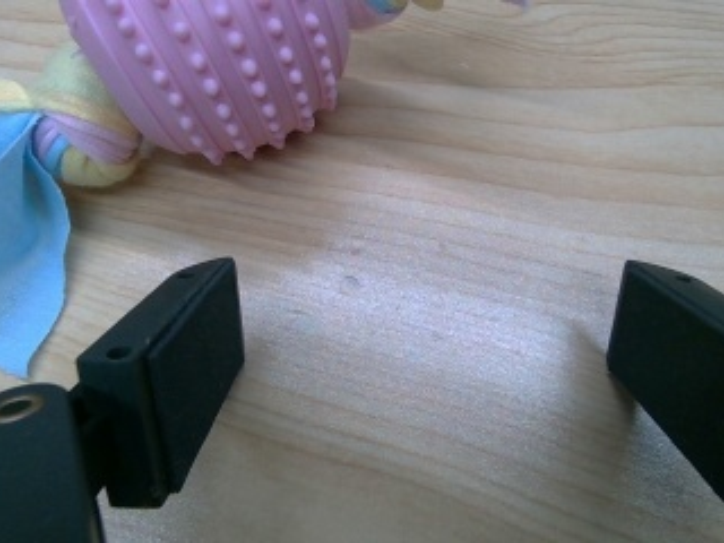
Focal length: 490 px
In this image, the depth of the pink ball seen at (213, 69) is roughly 9.0 centimetres.
The 3D distance between the spot at pixel (358, 335) and the pink ball seen at (213, 69) comes to 5.8 centimetres.
Of the spot at pixel (709, 397) and the spot at pixel (571, 263), the one nearer the lens is the spot at pixel (709, 397).
The depth of the spot at pixel (30, 227) is 10.9 centimetres.
The camera sees the spot at pixel (136, 157) at a depth of 11.5 centimetres.
The range from the camera to the spot at pixel (358, 335) is 10.4 centimetres.
From the viewpoint of this photo, the spot at pixel (363, 421) is 9.6 centimetres away.
The spot at pixel (492, 100) lies at roughly 13.4 centimetres from the camera.
